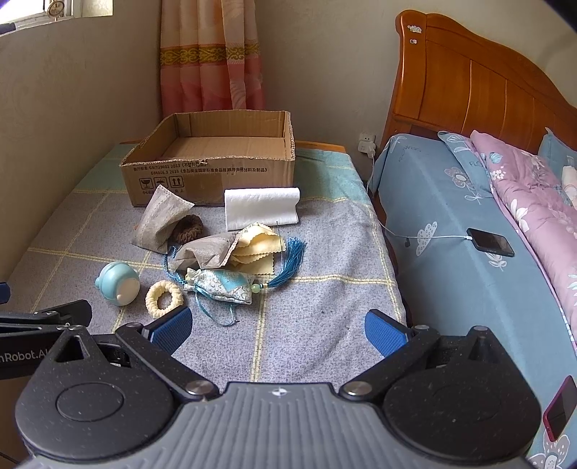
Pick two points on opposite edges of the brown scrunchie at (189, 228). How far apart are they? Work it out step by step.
Real size: about 4.4 cm
Edges: (170, 236), (202, 223)
Apparent size = sqrt((202 - 170)^2 + (236 - 223)^2) = 35 px
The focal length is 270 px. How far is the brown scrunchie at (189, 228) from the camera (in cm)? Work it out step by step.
Depth = focal length * real size / apparent size = 270 * 4.4 / 35 = 33.9 cm
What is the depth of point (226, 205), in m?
0.328
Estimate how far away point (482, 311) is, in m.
0.444
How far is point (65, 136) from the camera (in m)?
0.365
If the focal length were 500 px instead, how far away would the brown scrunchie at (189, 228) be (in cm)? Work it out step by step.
Depth = focal length * real size / apparent size = 500 * 4.4 / 35 = 62.9 cm
